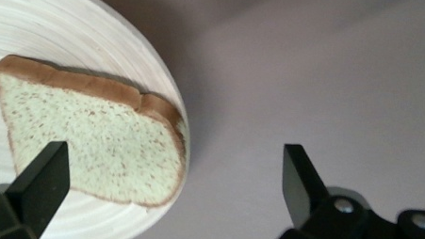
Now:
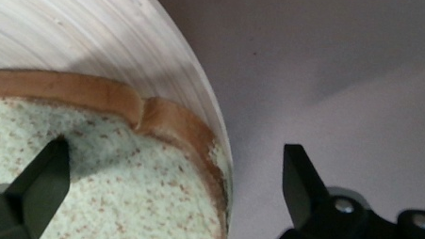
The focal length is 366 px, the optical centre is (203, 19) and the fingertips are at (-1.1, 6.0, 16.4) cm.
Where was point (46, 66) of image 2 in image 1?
[88, 69]
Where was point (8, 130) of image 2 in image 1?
[64, 105]
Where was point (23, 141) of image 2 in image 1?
[70, 113]
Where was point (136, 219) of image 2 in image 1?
[133, 161]
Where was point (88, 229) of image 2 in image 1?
[104, 165]
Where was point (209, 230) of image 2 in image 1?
[174, 167]
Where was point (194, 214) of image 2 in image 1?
[166, 159]
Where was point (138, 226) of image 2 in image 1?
[134, 165]
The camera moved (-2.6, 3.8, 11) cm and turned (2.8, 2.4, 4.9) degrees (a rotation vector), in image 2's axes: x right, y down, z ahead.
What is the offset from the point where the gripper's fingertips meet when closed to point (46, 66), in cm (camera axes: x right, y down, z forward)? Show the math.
Match in image 1: (88, 69)
Lens distortion: small
With the camera's turn undone = (88, 69) rotated by (-2.8, -2.4, -4.9) degrees = (75, 99)
Parallax in y = 99 - 66 = 33 px
Pixels from centre = 99 - 19 = 80 px
Depth = (focal length × move down - pixels from centre × move ahead) / parallax = (366 × 3.8 - 80 × 11) / 33 = (1390.8 - 880) / 33 = 510.8 / 33 = 15.5 cm
Right of the camera = (x - centre x) × depth / focal length = (46 - 203) × 15.5 / 366 = -6.6 cm
Down from the camera = (y - centre y) × depth / focal length = (66 - 19) × 15.5 / 366 = 2.0 cm
From the fingertips = (right, down, depth) - fingertips = (-6.6, 2.0, 15.5) - (-1.1, 6.0, 16.4) = (-5.5, -4.0, -0.9) cm
Between the fingers? no
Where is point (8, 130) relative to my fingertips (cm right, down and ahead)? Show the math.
Match in image 1: (64, 105)
Lens distortion: small
With the camera's turn undone = (64, 105) rotated by (-2.8, -2.4, -4.9) degrees = (53, 138)
Parallax in x = 53 - 8 = 45 px
Pixels from centre = 53 - 203 = -150 px
Depth = (focal length × move right - pixels from centre × move ahead) / parallax = (366 × (-2.6) - (-150) × 11) / 45 = (-951.6 - (-1650)) / 45 = 698.4 / 45 = 15.5 cm
Right of the camera = (x - centre x) × depth / focal length = (8 - 203) × 15.5 / 366 = -8.3 cm
Down from the camera = (y - centre y) × depth / focal length = (130 - 19) × 15.5 / 366 = 4.7 cm
From the fingertips = (right, down, depth) - fingertips = (-8.3, 4.7, 15.5) - (-1.1, 6.0, 16.4) = (-7.2, -1.3, -0.9) cm
Between the fingers? no
